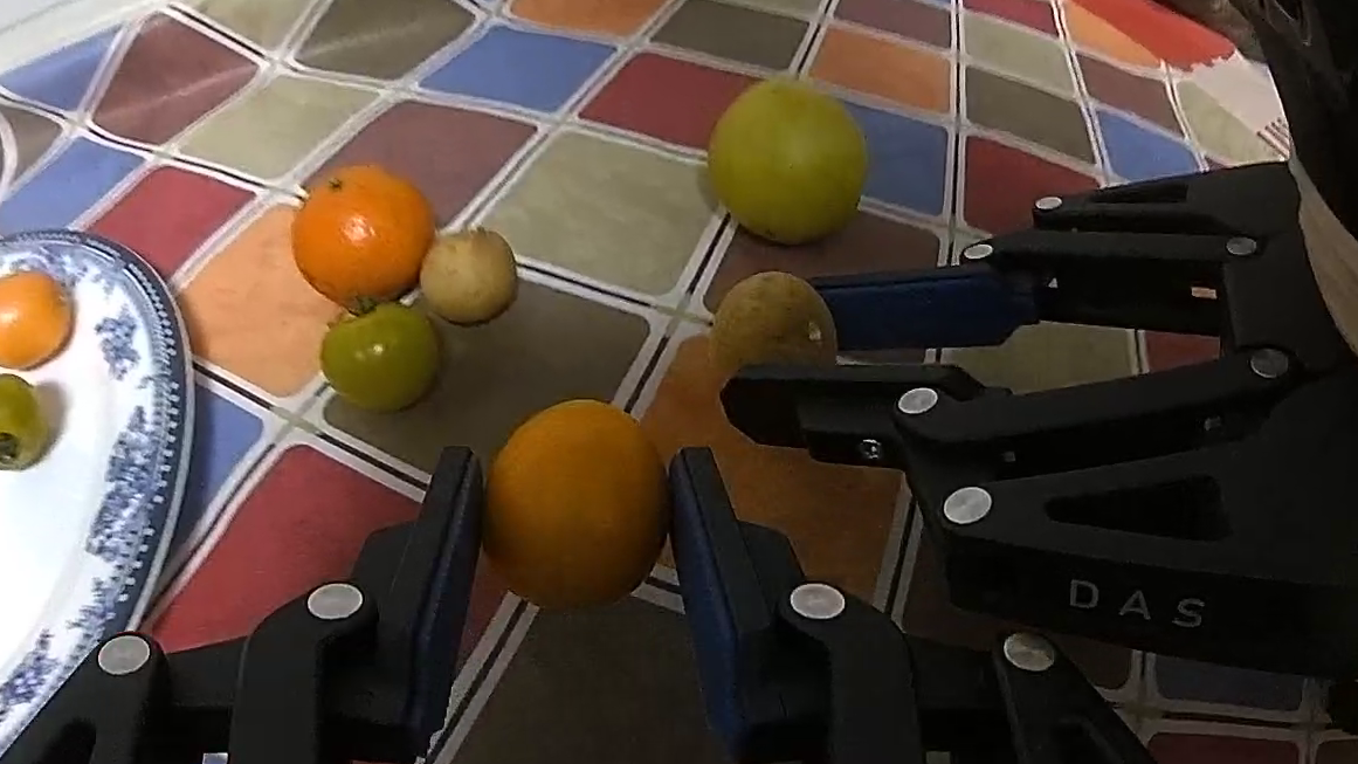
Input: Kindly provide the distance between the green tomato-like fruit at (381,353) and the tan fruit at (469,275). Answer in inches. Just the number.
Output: 1.3
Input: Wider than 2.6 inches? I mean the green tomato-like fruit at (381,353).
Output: Nope.
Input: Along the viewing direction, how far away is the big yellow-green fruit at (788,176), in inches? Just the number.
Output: 7.9
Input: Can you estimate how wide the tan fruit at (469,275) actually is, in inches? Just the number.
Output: 1.1
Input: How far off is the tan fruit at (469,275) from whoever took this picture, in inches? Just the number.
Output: 7.5
